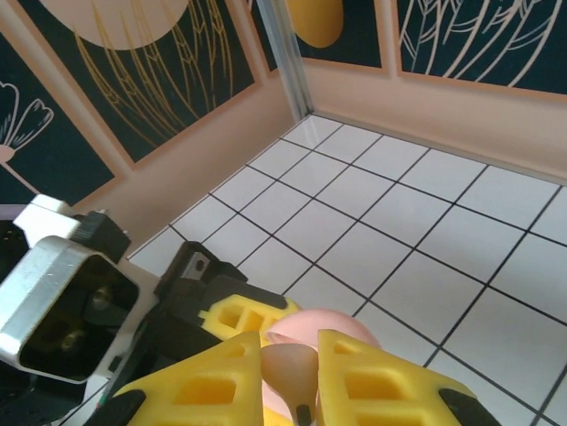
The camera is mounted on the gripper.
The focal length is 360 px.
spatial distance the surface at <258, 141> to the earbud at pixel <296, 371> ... 0.786 metres
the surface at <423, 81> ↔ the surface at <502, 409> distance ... 0.483 metres
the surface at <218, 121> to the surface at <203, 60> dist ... 0.122 metres
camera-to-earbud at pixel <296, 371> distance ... 0.085 metres
